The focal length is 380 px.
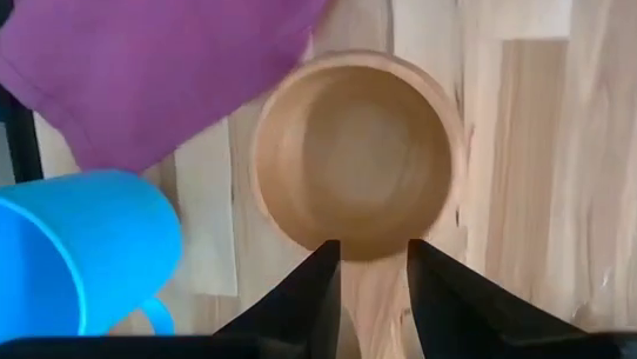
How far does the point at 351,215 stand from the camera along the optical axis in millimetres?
199

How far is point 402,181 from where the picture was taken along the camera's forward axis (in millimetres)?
198

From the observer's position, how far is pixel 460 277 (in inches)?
3.08

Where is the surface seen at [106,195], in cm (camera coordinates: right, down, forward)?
(-10.6, 0.8, 19.6)

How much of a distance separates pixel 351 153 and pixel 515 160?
8.8 centimetres

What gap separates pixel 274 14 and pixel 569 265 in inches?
8.34

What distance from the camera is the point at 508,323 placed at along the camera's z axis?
0.195 feet

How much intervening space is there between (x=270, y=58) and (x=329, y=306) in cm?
16.5

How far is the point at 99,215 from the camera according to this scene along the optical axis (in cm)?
18.1

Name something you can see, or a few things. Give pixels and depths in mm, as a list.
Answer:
- purple cloth [135, 59]: 226 mm

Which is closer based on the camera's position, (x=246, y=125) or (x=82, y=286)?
(x=82, y=286)

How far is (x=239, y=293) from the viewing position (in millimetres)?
247

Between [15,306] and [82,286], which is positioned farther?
[15,306]

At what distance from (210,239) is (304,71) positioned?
13.7 cm

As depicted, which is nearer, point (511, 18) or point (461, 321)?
point (461, 321)

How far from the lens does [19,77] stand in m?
0.225

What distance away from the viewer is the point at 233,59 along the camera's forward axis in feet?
0.708

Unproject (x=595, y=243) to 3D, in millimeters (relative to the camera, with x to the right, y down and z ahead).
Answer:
(152, 35, 198)
